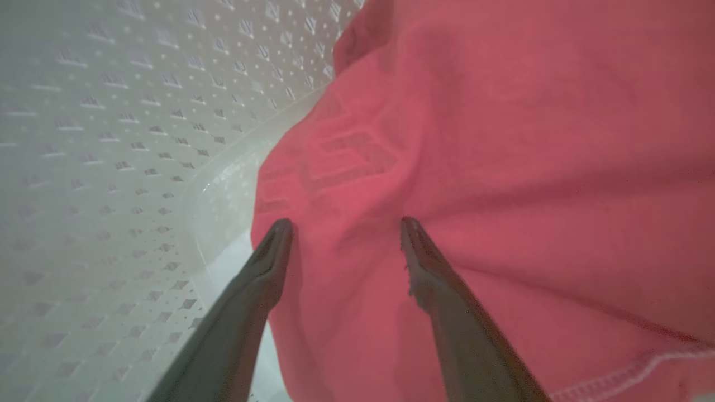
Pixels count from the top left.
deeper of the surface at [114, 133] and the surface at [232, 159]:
the surface at [232, 159]
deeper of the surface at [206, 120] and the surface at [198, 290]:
the surface at [198, 290]
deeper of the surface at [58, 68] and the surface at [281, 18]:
the surface at [281, 18]
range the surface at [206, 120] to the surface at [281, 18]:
6.8 centimeters
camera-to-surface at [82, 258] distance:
12.9 centimeters
